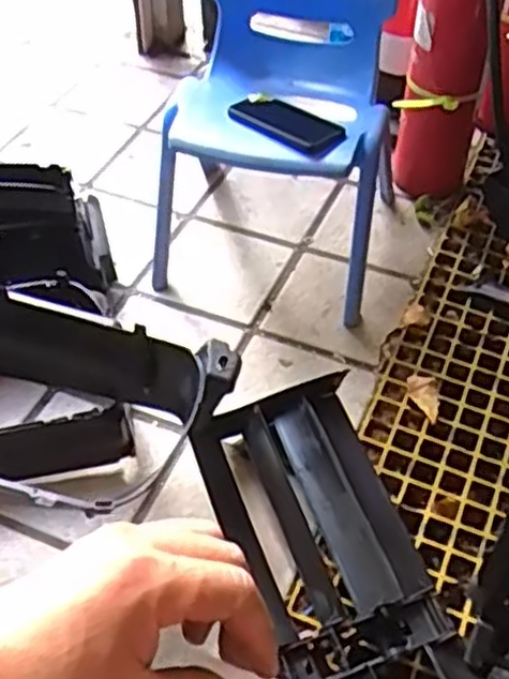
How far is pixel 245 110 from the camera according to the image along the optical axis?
3.829ft

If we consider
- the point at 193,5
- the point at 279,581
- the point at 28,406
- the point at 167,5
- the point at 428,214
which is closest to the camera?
the point at 279,581

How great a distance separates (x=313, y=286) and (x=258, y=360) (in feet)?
0.609

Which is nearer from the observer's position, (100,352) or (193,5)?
(100,352)

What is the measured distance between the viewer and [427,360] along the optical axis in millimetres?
1191

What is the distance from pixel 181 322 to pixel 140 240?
10.67 inches

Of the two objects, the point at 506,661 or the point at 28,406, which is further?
the point at 28,406

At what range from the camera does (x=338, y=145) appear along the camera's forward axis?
108.2cm

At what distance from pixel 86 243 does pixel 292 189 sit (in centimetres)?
43.6

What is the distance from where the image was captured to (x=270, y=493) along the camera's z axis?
1024mm

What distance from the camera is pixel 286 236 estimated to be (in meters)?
1.414

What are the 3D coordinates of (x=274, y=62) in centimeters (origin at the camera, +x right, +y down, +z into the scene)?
(3.2, -43.6, 125.5)

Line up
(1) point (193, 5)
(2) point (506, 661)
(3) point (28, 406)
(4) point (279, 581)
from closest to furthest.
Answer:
1. (2) point (506, 661)
2. (4) point (279, 581)
3. (3) point (28, 406)
4. (1) point (193, 5)

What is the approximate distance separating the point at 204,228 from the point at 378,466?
22.42 inches

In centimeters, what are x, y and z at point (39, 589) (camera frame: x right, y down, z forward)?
(-9.2, 10.7, 34.4)

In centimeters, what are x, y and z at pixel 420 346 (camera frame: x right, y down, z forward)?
(25.3, 1.0, 121.2)

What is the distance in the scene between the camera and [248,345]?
121.5cm

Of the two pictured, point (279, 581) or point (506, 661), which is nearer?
point (506, 661)

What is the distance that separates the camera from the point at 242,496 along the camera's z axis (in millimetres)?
1047

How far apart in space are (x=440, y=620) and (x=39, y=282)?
2.197 ft

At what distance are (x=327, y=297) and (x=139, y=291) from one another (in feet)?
0.993

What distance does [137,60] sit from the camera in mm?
1872

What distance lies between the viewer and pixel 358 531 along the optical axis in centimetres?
93.3
